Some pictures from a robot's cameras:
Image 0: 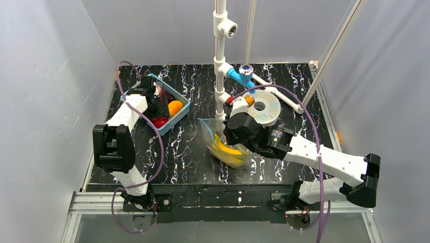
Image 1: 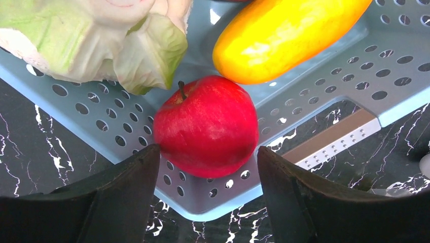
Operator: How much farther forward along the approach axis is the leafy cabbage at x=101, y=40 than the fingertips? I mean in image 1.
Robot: 0.8 cm
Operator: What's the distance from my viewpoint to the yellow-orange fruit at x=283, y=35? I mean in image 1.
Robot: 12.8 cm
